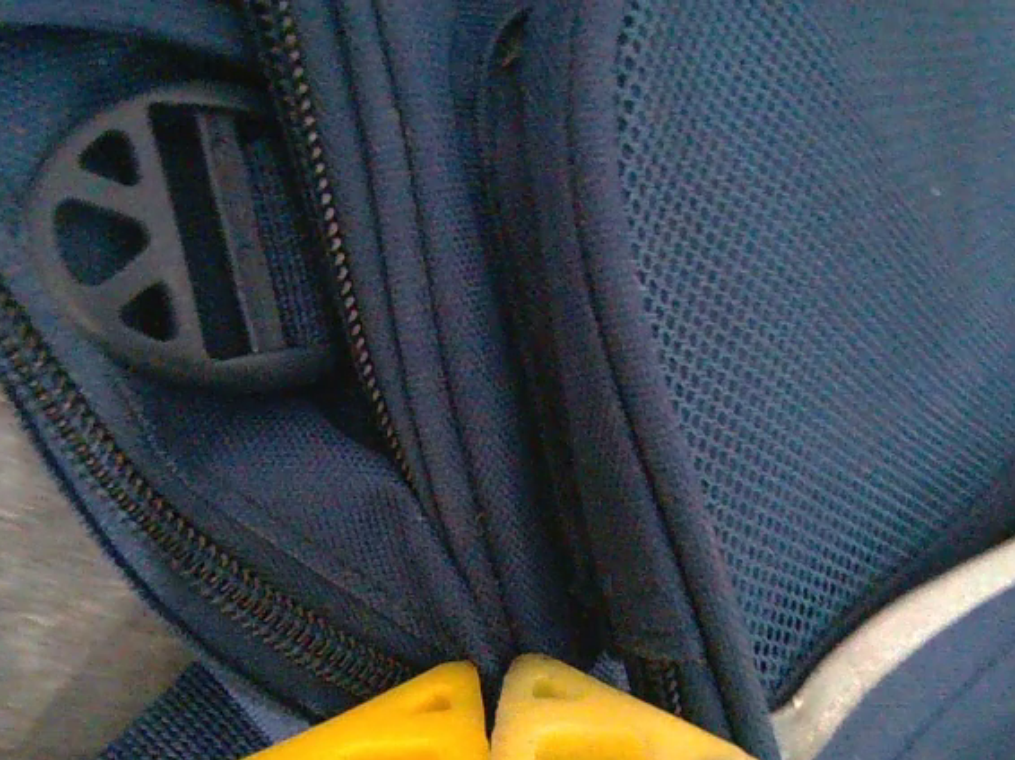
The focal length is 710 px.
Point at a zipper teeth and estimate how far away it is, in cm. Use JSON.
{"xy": [26, 366], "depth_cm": 8.7}
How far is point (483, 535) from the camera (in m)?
0.093
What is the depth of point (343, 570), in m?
0.094
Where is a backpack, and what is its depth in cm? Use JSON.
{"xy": [623, 341], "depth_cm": 8.1}
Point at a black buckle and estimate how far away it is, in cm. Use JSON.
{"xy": [140, 215], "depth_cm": 9.0}
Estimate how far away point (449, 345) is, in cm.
8.9
